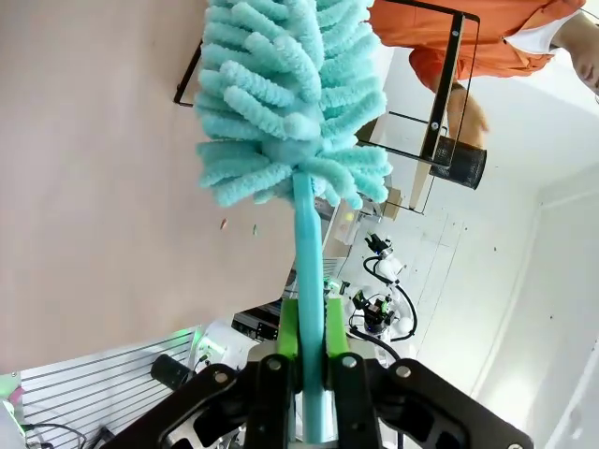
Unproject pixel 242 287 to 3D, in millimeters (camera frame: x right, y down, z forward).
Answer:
(-159, 120, 834)

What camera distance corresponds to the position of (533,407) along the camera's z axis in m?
2.00

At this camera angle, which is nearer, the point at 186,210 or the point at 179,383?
the point at 186,210

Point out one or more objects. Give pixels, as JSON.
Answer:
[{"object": "fluffy duster", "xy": [290, 103]}]

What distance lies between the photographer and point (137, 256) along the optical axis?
0.45 meters

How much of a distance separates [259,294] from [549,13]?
1029 millimetres

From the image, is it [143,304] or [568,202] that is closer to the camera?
[143,304]

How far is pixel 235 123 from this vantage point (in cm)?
12.6

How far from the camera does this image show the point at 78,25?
0.23m

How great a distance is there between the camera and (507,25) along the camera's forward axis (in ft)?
1.72

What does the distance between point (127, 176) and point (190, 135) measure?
0.409ft

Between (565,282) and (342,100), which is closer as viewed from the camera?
(342,100)

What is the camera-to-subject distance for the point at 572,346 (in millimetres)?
1813

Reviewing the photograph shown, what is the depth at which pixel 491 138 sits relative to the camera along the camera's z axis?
9.304 ft

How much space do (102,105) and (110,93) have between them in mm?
17

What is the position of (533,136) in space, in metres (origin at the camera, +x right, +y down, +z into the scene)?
(1.961, -0.893, 2.364)

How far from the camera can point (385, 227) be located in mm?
3884

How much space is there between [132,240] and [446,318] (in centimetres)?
376.0
